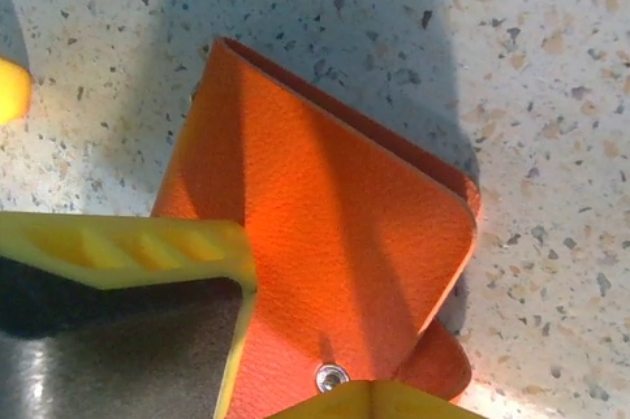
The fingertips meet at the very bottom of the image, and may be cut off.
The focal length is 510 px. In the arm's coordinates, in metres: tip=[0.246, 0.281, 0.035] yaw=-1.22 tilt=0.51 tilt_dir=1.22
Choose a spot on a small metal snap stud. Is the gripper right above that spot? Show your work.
Small metal snap stud: at (328, 376)
Going straight down, the gripper lands at: (397, 380)
Offset right in the image ≈ -0.016 m
Offset up in the image ≈ -0.003 m
Image right, in the arm's axes = (cos(yaw), sin(yaw)) = (cos(-1.22), sin(-1.22)) = (0.344, -0.939)
Image up, in the arm's axes = (-sin(yaw), cos(yaw)) = (0.939, 0.344)
Move = offset right × image right + offset up × image up = -0.016 × (0.344, -0.939) + (-0.003) × (0.939, 0.344) = (-0.008, 0.014) m
Goal = tip + move = (0.246, 0.281) + (-0.008, 0.014) = (0.238, 0.295) m
Length of the move = √((-0.008)² + 0.014²) = 0.016 m
Lined up (within 0.02 m)? 0.016 < 0.02, so yes
